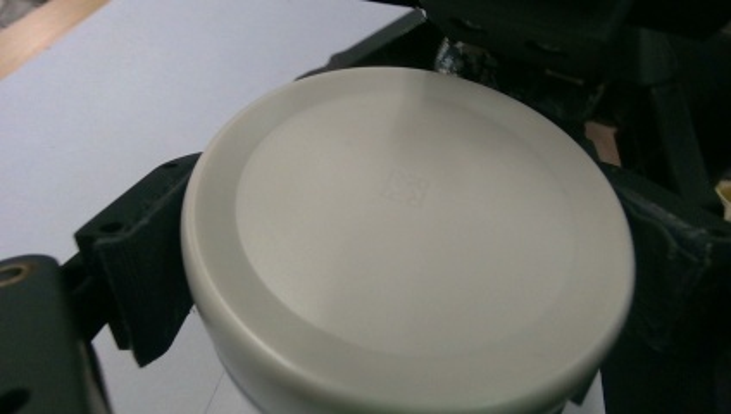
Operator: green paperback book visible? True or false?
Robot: False.
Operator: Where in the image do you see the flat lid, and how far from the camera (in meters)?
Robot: column 406, row 233, 0.07m
